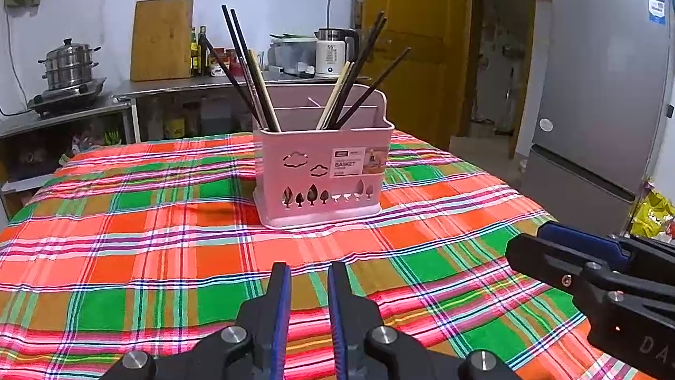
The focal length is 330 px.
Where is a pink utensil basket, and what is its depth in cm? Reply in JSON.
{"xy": [314, 177], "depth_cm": 34.4}
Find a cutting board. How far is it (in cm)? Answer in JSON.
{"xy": [164, 20], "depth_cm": 137.8}
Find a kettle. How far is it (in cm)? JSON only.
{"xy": [331, 41], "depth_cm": 139.7}
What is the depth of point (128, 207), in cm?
36.1
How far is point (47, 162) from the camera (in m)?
1.098
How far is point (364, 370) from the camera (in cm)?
6.9
